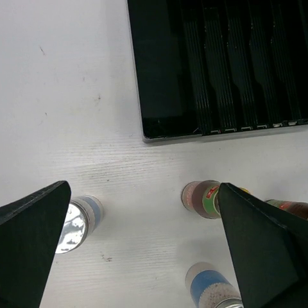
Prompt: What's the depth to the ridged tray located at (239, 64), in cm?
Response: ~45.9 centimetres

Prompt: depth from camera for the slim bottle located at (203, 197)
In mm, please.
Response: ~310 millimetres

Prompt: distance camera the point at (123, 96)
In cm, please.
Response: ~44.6 centimetres

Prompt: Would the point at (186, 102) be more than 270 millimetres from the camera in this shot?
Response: Yes

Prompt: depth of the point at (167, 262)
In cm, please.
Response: ~41.5 centimetres

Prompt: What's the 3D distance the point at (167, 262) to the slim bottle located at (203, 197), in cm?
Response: ~17.0 centimetres

